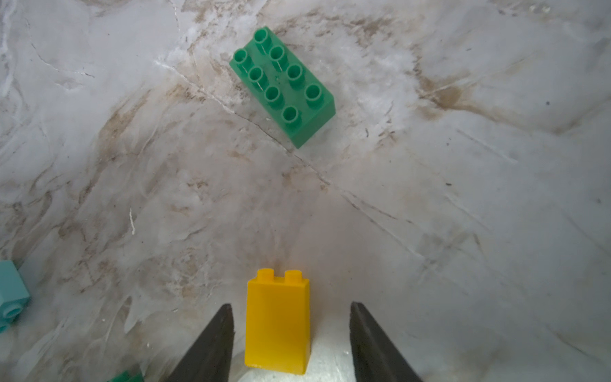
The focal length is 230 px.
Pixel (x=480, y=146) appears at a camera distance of 12.5 cm.
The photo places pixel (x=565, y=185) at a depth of 11.6 cm.
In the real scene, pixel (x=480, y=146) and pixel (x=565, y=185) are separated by 3.8 cm, point to point.
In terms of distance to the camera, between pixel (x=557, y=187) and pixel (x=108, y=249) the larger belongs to pixel (x=108, y=249).
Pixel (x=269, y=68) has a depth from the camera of 13.3 cm.
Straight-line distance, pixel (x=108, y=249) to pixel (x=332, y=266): 16.1 cm.
